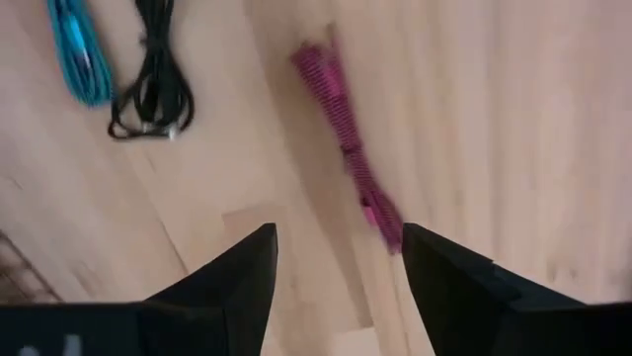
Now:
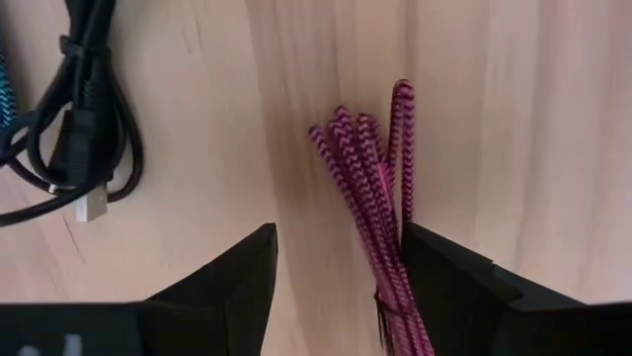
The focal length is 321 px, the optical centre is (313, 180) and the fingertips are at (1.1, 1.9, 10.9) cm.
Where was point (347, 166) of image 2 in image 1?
[311, 76]
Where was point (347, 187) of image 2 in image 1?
[314, 88]
